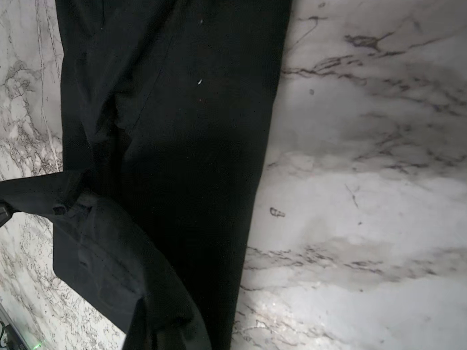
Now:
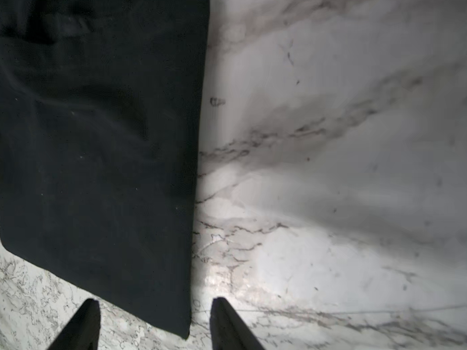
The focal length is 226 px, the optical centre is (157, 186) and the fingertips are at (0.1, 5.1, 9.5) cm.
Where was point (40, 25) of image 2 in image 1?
[114, 110]
